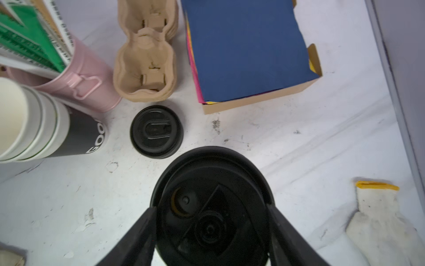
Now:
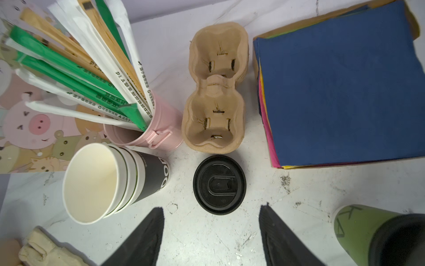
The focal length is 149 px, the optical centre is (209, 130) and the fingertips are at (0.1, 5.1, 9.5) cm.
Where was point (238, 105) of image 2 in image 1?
[169, 55]
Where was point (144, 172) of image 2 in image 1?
[68, 119]
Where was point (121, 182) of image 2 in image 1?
[33, 117]
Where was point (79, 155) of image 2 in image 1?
out of view
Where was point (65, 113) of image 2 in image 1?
out of view
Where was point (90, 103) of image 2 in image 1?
out of view
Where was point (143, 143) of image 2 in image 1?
[65, 90]
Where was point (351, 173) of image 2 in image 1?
[262, 111]
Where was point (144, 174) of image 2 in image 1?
[68, 121]
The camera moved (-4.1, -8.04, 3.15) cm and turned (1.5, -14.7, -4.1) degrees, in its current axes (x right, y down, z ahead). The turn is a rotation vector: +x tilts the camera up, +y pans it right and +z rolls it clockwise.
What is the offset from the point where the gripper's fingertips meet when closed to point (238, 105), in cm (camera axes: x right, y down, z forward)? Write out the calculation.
Match in image 1: (169, 55)
Lens distortion: small, but non-square pixels can throw off triangulation
Depth ≈ 24.0 cm
Right of the camera ≈ 4.6 cm
Down from the camera ≈ -3.7 cm
From the fingertips = (right, down, depth) − fingertips = (4.6, -3.7, 24.0) − (0.1, 5.1, 9.5) = (4.5, -8.8, 14.5) cm
Between the fingers? no
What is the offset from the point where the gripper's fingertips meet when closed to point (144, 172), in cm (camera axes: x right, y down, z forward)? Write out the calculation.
Match in image 1: (68, 119)
Lens distortion: small
With the camera's turn undone = (68, 119) rotated by (-1.5, 14.7, 4.1) degrees = (128, 117)
Disparity in y = 117 − 172 = -55 px
Pixels from centre = 117 − 130 = -13 px
Depth = (focal length × move down − pixels from centre × move ahead) ÷ disparity = (149 × (-8.04) − (-13) × 3.15) ÷ (-55) = (-1197.96 − (-40.95)) ÷ (-55) = -1157.01 ÷ (-55) = 21.0 cm
Right of the camera ≈ -9.2 cm
Down from the camera ≈ 5.6 cm
From the fingertips = (right, down, depth) − fingertips = (-9.2, 5.6, 21.0) − (0.1, 5.1, 9.5) = (-9.3, 0.5, 11.5) cm
Between the fingers? no
